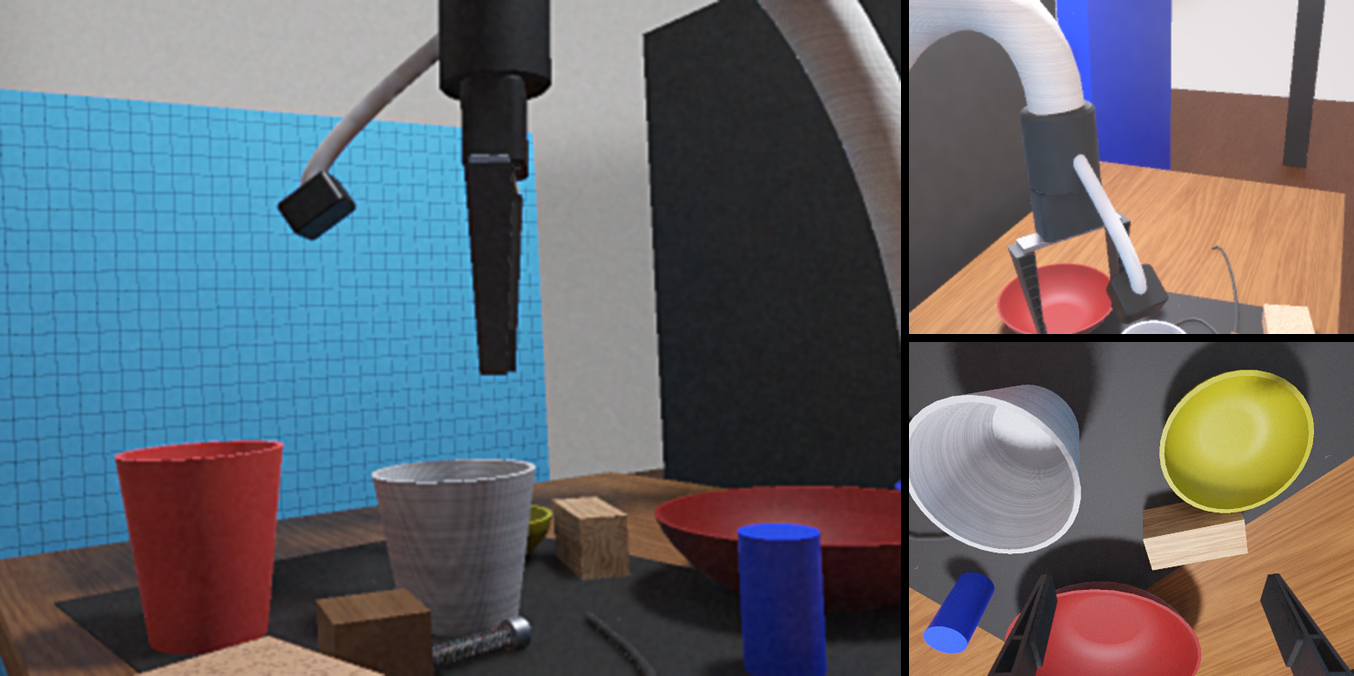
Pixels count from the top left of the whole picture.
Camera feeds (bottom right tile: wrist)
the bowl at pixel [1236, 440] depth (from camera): 238 mm
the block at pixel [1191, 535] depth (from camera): 240 mm
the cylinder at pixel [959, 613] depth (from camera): 280 mm
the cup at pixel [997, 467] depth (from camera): 236 mm
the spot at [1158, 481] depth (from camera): 261 mm
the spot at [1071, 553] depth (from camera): 303 mm
